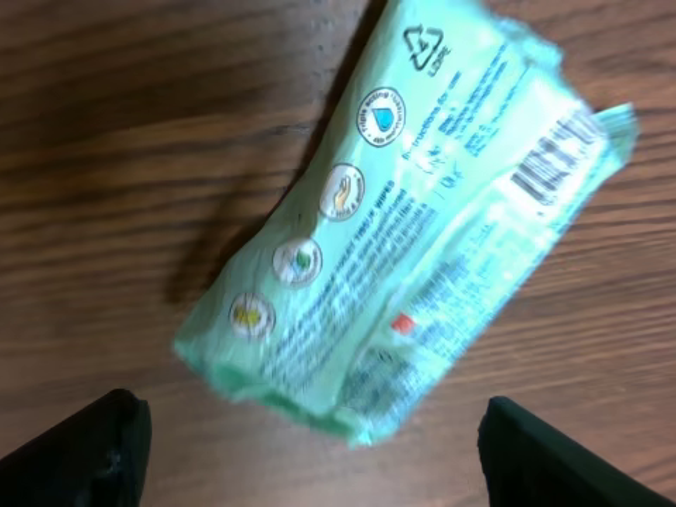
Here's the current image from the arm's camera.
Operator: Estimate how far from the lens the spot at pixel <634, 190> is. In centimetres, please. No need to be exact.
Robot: 15 centimetres
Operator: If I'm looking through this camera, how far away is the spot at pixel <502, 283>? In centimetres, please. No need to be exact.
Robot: 12 centimetres
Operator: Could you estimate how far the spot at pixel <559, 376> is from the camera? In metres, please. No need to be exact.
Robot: 0.18 metres
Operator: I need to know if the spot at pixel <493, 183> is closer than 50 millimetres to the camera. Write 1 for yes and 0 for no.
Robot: 0
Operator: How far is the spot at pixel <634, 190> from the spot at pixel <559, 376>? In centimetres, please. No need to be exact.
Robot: 7 centimetres
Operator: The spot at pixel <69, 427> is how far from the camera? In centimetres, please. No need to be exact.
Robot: 7 centimetres
